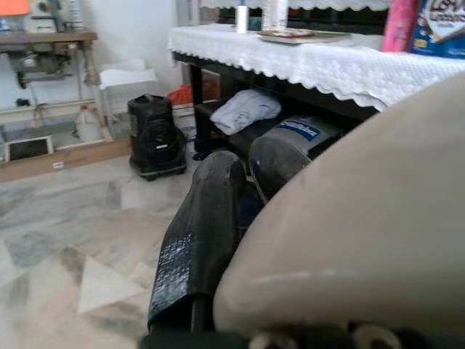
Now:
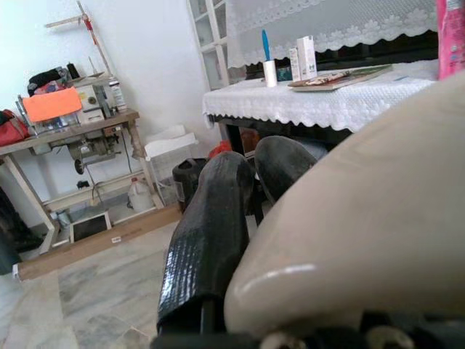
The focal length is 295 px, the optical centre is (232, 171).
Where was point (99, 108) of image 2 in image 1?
[51, 18]
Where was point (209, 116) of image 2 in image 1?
[173, 53]
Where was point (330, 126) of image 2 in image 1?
[286, 78]
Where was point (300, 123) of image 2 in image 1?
[261, 72]
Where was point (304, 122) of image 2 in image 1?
[265, 72]
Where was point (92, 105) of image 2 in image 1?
[43, 12]
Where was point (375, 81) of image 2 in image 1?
[333, 44]
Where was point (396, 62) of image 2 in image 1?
[355, 33]
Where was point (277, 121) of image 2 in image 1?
[240, 67]
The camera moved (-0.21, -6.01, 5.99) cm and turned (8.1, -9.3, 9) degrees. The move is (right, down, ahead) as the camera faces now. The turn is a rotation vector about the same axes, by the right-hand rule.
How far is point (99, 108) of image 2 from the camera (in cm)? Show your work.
Same point in image 1: (51, 18)
Lens distortion: small
With the camera's turn undone = (51, 18) rotated by (-8.1, 9.3, -9) degrees = (103, 100)
Disparity in y = 100 - 108 = -8 px, too small to triangulate
Depth by eye: about 174.6 cm
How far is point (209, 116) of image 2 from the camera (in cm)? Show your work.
Same point in image 1: (173, 53)
Lens distortion: small
With the camera's turn undone = (173, 53) rotated by (-8.1, 9.3, -9) degrees = (210, 107)
Disparity in y = 107 - 116 = -9 px, too small to triangulate
Depth by eye: about 155.0 cm
